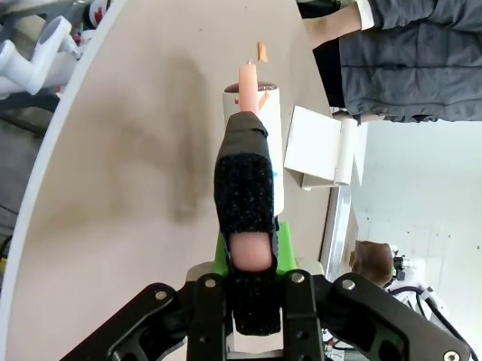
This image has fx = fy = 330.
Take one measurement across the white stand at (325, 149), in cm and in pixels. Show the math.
Real size: about 11.7 cm
Edges: (318, 186), (332, 119)
Size in pixels = sqrt((332 - 318)^2 + (186 - 119)^2) = 68 px
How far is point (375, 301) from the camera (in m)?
0.089
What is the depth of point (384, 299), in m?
0.089
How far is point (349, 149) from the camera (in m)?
0.497
